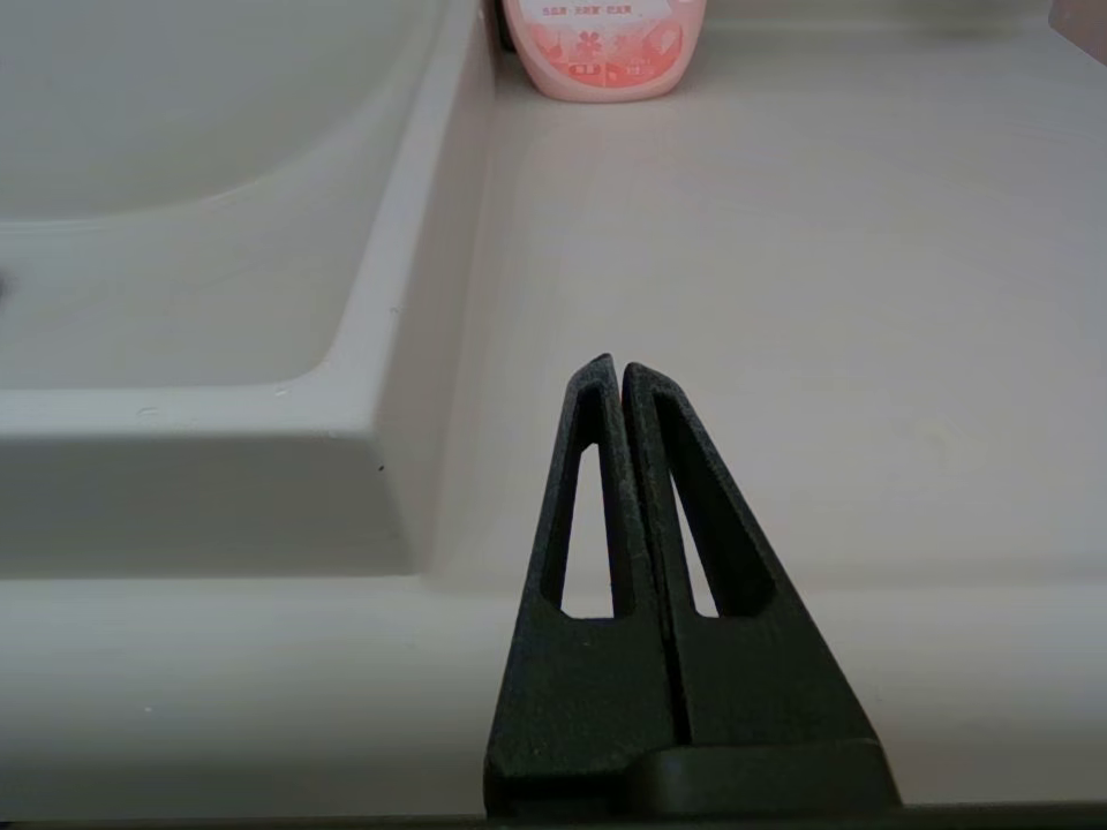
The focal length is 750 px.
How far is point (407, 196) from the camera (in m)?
0.238
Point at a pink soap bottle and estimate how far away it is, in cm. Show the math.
Pixel: (602, 45)
Edges: (517, 51), (693, 51)
Size in pixels = 693 − 517 = 176 px
Physical size ≈ 9.3 cm
Distance = focal length × physical size ÷ size in pixels = 750 × 9.3 ÷ 176 = 39.6 cm
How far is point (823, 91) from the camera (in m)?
0.406
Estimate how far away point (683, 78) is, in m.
0.419
